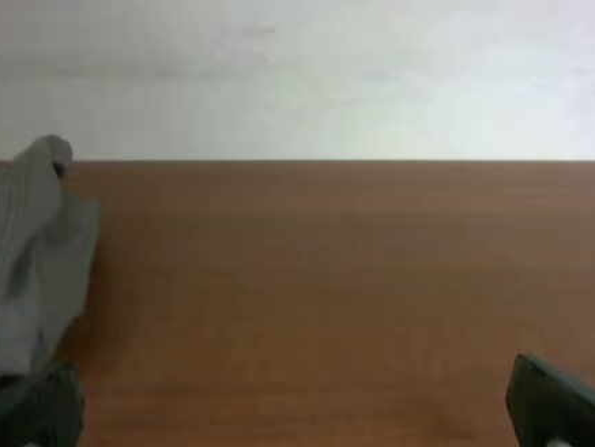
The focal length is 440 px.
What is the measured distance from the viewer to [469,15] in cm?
53.4

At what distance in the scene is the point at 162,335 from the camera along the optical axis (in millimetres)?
336

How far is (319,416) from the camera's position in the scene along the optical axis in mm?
278

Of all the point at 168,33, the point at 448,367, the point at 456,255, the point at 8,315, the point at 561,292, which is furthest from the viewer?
the point at 168,33

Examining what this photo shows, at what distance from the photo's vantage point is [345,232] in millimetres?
467

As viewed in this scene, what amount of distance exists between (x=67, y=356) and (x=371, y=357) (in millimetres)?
220

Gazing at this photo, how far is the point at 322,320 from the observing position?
0.352 meters

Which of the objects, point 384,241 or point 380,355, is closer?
point 380,355

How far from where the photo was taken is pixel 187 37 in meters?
0.545

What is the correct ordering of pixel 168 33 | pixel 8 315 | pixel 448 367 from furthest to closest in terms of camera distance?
pixel 168 33 > pixel 448 367 > pixel 8 315

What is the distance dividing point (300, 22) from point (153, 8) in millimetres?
177

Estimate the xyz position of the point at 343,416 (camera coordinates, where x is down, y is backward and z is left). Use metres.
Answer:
(0.122, -0.278, -0.029)

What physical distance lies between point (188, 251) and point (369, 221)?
19.5cm

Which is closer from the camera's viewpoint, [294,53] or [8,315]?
[8,315]

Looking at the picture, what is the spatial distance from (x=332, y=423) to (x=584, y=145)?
0.568 meters

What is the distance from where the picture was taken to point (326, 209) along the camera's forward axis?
1.664 feet

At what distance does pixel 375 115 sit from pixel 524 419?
0.544 meters

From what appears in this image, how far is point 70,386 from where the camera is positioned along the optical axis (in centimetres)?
9.2

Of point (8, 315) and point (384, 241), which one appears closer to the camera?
point (8, 315)

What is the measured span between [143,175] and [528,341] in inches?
18.92

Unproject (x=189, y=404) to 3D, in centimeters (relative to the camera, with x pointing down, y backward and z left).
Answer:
(11.7, -28.5, 6.9)

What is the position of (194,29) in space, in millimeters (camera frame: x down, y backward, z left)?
(-238, -541, 127)

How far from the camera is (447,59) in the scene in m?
0.560
